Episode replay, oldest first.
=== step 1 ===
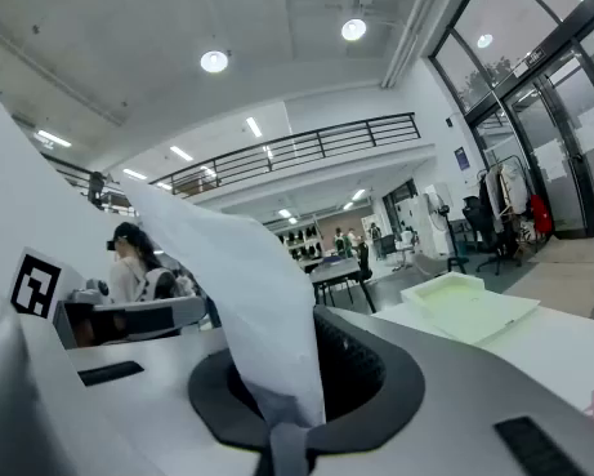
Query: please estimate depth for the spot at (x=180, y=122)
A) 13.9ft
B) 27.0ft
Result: A
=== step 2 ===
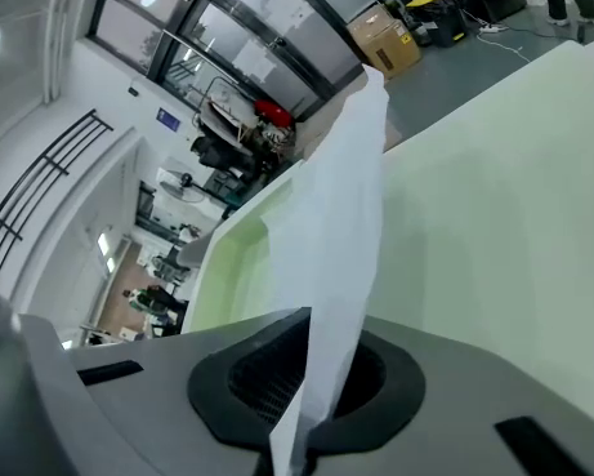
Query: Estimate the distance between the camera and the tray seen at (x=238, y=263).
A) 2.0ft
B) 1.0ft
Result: B
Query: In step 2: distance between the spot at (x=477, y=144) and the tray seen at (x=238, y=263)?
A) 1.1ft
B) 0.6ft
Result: A
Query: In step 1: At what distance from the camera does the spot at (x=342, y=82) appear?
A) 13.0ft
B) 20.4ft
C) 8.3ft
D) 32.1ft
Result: A
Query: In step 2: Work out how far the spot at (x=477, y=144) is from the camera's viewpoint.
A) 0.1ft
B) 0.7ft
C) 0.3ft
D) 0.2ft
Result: C
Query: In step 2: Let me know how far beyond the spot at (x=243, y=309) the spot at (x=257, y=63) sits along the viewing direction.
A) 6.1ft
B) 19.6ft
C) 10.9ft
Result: A
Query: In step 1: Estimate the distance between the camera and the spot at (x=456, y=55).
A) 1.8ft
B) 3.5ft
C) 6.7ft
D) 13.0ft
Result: C
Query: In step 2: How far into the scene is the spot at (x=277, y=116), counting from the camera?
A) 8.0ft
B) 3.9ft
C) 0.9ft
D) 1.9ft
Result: A
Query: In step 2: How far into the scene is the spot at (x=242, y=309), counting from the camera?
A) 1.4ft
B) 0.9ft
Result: B
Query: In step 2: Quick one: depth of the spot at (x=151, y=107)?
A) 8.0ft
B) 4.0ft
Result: A
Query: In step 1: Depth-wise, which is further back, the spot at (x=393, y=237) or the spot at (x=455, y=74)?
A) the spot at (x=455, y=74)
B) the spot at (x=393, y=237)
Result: B
